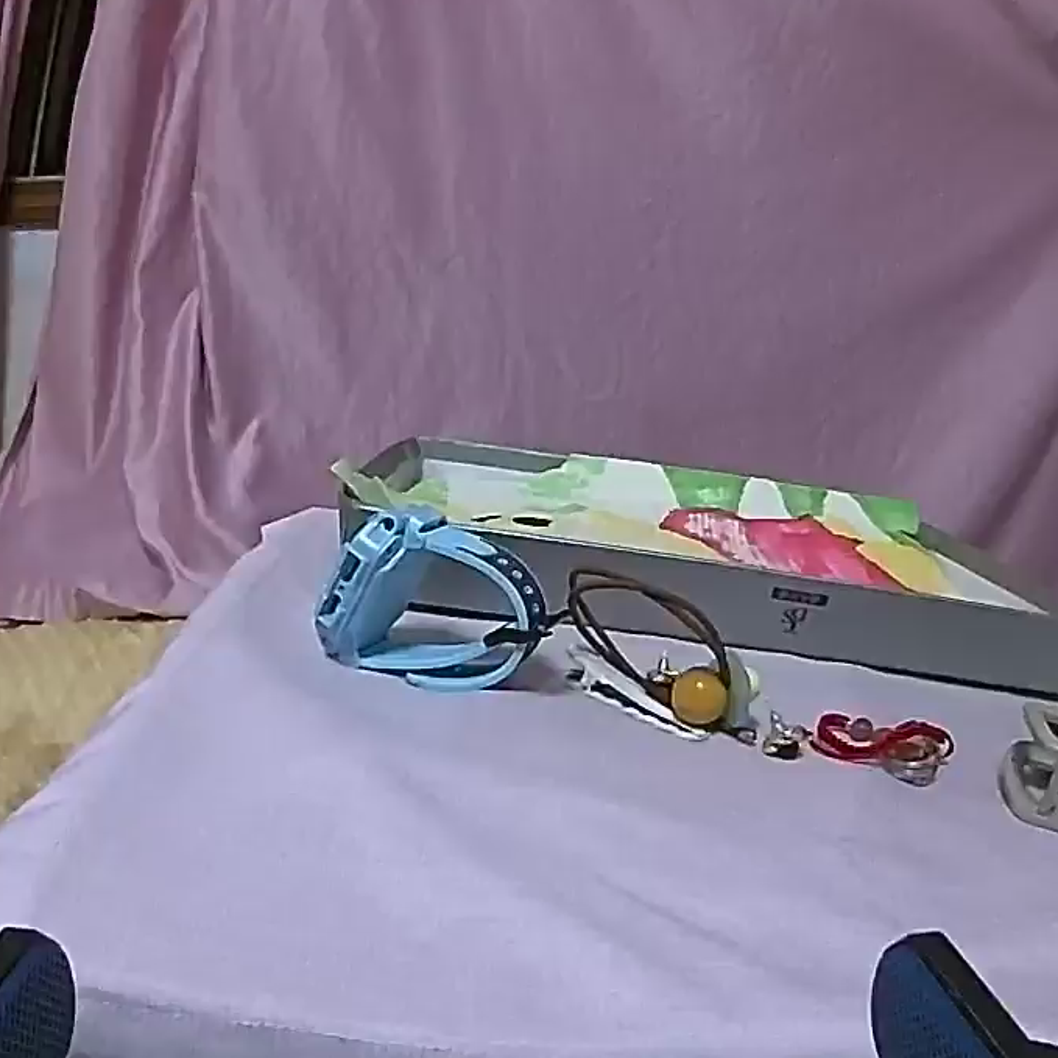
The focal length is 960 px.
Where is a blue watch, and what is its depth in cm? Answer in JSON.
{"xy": [380, 569], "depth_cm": 30.1}
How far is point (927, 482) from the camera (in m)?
1.194
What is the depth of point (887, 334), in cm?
116.2
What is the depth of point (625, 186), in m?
1.116
